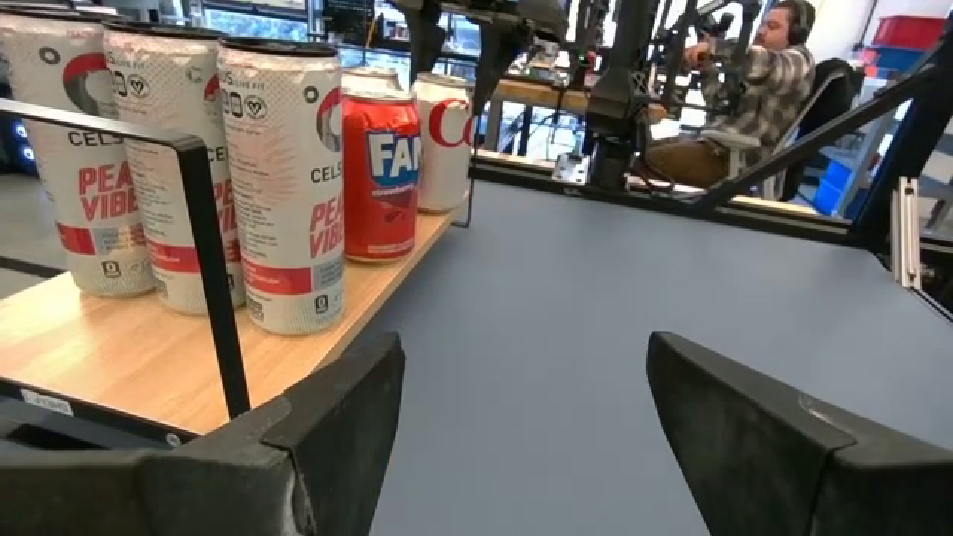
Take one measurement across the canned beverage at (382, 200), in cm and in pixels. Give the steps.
Physical size ≈ 12.3 cm
Edges: (382, 90), (382, 261)
Apparent size = 261 - 90 = 171 px
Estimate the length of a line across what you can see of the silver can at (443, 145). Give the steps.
Physical size ≈ 12.5 cm
Edges: (441, 76), (446, 209)
Apparent size = √((446 - 441)² + (209 - 76)²) = 133 px
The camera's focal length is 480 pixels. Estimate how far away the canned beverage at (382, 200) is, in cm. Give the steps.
Depth = focal length × physical size / apparent size = 480 × 12.3 / 171 = 34.5 cm
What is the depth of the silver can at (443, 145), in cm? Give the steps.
Depth = focal length × physical size / apparent size = 480 × 12.5 / 133 = 45.1 cm
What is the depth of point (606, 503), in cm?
26.8
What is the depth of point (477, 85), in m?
0.460
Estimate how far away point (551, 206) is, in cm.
74.3
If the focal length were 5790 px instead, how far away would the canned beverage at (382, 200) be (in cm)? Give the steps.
Depth = focal length × physical size / apparent size = 5790 × 12.3 / 171 = 416.5 cm
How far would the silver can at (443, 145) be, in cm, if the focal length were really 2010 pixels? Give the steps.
Depth = focal length × physical size / apparent size = 2010 × 12.5 / 133 = 188.9 cm
